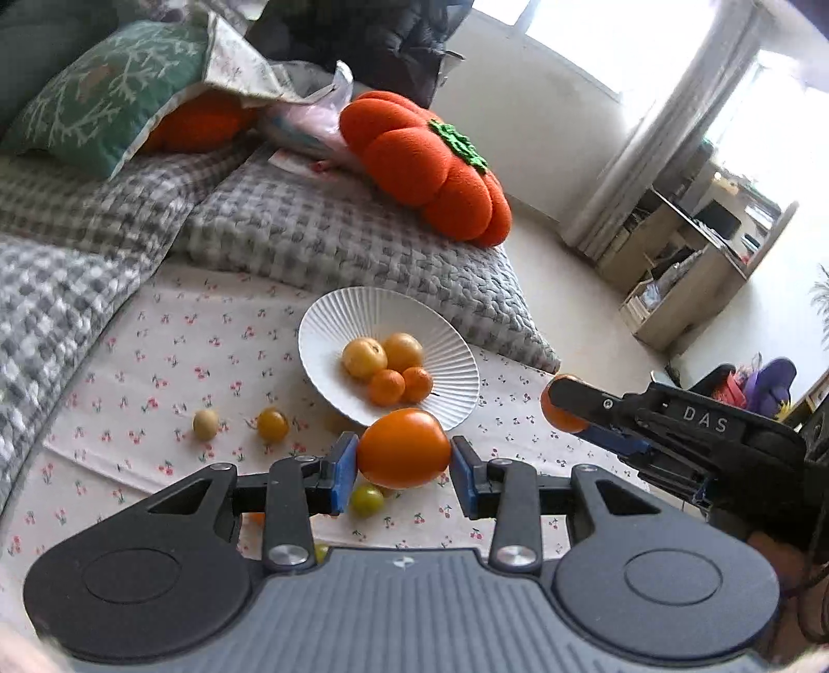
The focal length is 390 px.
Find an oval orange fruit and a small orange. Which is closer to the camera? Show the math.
Oval orange fruit: at (404, 449), depth ≈ 13.5 cm
Small orange: at (387, 386), depth ≈ 38.1 cm
Compare the depths: 13.5 < 38.1
Closer: oval orange fruit
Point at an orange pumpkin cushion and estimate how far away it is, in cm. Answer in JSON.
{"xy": [415, 157], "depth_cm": 50.5}
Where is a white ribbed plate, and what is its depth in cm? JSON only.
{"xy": [346, 314], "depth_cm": 45.2}
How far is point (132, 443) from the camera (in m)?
0.276
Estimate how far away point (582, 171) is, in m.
2.089
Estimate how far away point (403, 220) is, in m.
0.594
